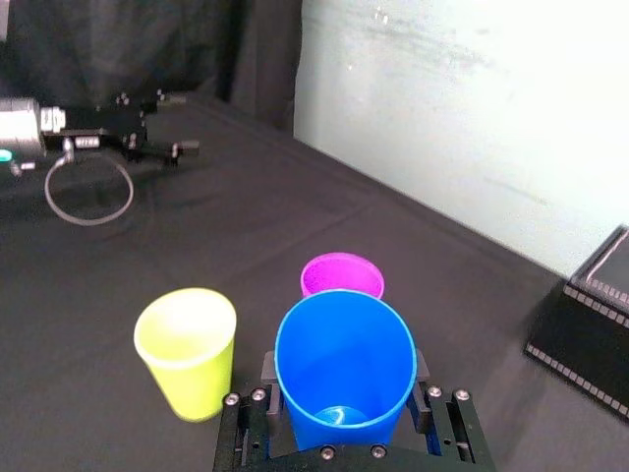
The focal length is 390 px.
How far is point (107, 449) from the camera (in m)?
0.26
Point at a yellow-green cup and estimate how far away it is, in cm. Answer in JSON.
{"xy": [184, 331], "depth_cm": 27.8}
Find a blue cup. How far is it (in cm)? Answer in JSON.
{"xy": [346, 358], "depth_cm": 18.8}
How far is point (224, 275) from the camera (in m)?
0.41
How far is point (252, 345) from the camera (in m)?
0.34
